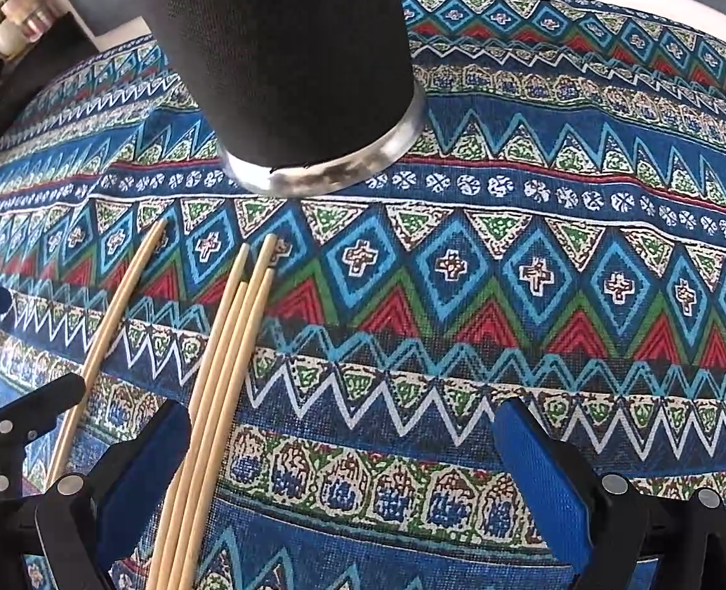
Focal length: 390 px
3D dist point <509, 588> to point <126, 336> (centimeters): 19.8
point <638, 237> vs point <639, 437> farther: point <638, 237>
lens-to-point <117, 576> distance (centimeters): 11.7
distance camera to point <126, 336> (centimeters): 16.6
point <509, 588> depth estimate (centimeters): 10.0
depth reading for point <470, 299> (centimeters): 14.6
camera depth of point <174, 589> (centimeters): 11.1
